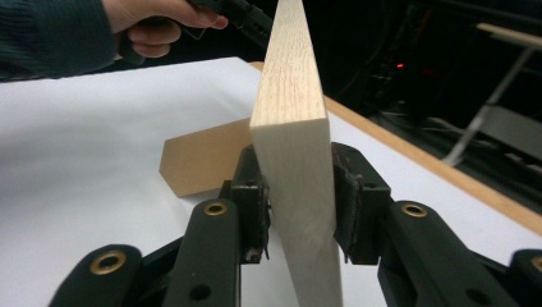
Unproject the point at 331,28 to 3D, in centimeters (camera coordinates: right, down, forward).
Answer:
(34.2, -69.4, 154.7)

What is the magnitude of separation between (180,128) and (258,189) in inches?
13.46

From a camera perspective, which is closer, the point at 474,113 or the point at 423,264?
the point at 423,264

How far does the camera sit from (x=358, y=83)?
1558 millimetres

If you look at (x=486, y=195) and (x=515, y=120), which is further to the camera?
(x=515, y=120)

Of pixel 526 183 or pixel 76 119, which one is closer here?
pixel 76 119

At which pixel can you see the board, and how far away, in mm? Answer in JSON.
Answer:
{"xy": [290, 95], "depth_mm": 81}

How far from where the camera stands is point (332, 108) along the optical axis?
0.557m

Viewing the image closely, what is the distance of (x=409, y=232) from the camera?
61 millimetres

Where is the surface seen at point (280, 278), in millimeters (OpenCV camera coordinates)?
(9, 107, 237)

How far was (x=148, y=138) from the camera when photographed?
1.177 feet

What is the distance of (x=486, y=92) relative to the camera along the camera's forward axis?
1.493 metres

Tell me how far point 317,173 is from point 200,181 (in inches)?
8.45

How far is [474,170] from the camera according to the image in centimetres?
162.1

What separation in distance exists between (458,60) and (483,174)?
2.291 feet

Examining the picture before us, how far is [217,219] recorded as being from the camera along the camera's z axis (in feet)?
0.217

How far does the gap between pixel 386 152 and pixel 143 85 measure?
1.357ft

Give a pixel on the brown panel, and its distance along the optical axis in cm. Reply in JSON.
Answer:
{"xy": [197, 159], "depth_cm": 27.9}

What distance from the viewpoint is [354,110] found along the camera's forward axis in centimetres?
170.9
